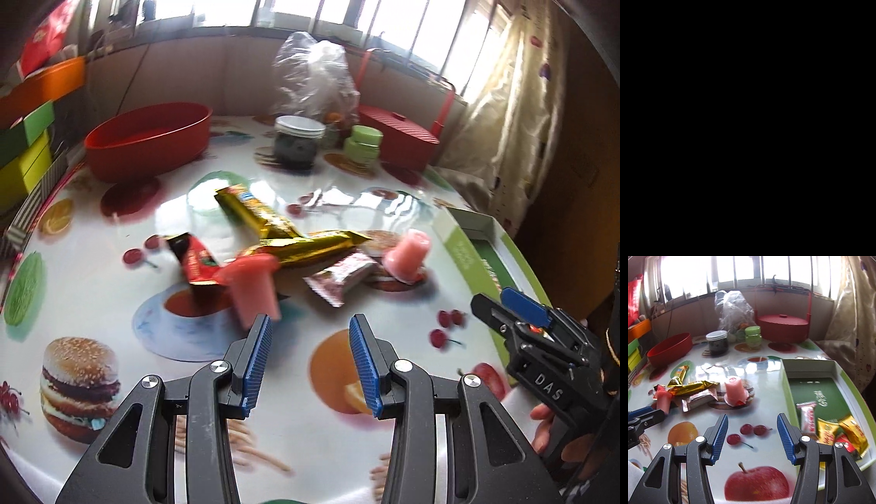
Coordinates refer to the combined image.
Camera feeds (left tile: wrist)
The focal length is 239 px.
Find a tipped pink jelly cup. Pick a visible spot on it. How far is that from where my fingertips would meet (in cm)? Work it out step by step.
Where the fingertips would meet: at (307, 322), depth ≈ 13.1 cm
Tipped pink jelly cup: at (254, 289), depth ≈ 15.0 cm
Forward = object depth - fingertip depth = 15.0 - 13.1 = 1.9 cm
Right of the fingertips ≈ -3.5 cm
Down from the fingertips ≈ -1.6 cm
Total distance = sqrt(forward^2 + right^2 + down^2) = sqrt(1.9^2 + (-3.5)^2 + (-1.6)^2) = 4.3 cm
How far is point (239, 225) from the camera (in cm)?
22.4
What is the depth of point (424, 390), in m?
0.062
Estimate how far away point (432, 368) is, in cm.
16.7
